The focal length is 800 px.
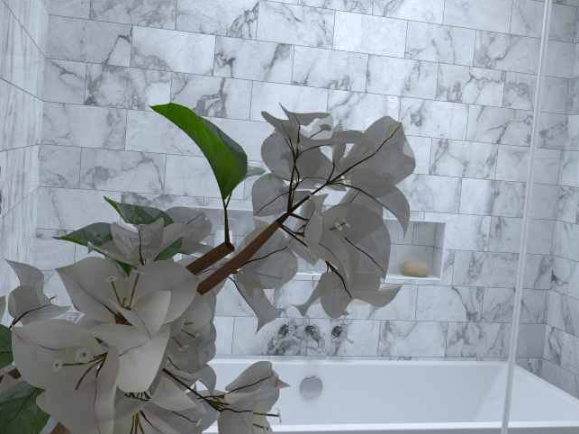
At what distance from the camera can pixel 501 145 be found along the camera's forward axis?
5.29m

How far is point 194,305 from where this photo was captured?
386 millimetres

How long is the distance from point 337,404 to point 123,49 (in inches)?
112

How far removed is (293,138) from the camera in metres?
0.40

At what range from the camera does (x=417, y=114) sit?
5409 millimetres

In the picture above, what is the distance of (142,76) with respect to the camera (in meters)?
5.58

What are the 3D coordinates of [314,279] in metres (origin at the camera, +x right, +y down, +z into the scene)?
(0.16, 0.39, 5.04)

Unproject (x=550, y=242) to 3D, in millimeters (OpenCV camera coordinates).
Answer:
(1670, 164, 5028)

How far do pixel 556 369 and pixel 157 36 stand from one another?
136 inches

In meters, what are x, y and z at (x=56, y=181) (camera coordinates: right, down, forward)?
(-1.54, -0.24, 5.37)

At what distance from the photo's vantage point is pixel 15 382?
439 mm

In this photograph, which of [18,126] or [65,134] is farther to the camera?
[65,134]

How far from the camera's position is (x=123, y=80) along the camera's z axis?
5569mm

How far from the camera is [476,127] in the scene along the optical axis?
17.5ft

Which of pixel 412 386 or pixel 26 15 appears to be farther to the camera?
pixel 26 15

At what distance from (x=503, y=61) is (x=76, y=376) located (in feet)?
18.0

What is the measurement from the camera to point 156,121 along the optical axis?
549 centimetres

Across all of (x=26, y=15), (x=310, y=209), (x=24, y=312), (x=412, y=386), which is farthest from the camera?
(x=26, y=15)

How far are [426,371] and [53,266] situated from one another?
2437 mm

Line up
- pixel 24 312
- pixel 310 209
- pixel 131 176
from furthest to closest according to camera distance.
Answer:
pixel 131 176, pixel 24 312, pixel 310 209

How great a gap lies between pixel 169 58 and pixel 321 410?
2.64 m

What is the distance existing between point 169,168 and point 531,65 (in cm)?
259

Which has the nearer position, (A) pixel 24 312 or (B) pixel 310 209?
(B) pixel 310 209
